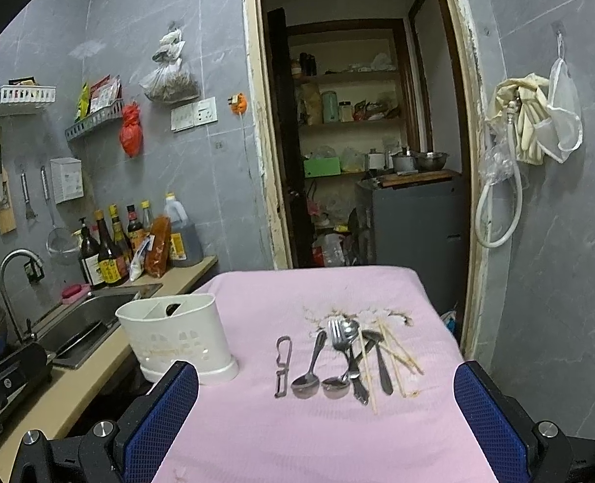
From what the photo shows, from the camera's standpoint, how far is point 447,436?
0.823 ft

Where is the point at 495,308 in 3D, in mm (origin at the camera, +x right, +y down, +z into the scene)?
(768, 245, 968)

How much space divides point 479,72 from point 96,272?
1478 mm

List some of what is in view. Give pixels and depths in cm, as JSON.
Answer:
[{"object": "pink cloth", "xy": [322, 462], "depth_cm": 25.3}, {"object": "white plastic utensil holder", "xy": [177, 337], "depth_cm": 39.5}, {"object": "doorway", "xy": [361, 143], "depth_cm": 219.0}, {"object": "metal peeler", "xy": [284, 365], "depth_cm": 43.8}, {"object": "fork", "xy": [337, 337], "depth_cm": 49.2}]

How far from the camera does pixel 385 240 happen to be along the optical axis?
1337 millimetres

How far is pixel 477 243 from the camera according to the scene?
0.93 metres

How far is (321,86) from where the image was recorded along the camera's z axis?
6.890ft

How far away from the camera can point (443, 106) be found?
1.49 metres

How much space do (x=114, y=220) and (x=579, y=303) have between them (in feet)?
5.00

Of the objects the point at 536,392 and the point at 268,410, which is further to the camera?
the point at 536,392

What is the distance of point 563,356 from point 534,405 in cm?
25.2

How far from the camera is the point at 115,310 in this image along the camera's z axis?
834mm

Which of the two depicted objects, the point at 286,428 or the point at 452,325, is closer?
the point at 286,428

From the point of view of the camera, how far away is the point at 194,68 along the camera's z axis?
2.893ft

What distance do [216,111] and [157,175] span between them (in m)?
0.32

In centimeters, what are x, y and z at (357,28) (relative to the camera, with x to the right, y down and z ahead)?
(39.7, -160.9, 180.6)

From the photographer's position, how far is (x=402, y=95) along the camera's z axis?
1933 millimetres

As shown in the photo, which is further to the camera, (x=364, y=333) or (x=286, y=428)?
(x=364, y=333)
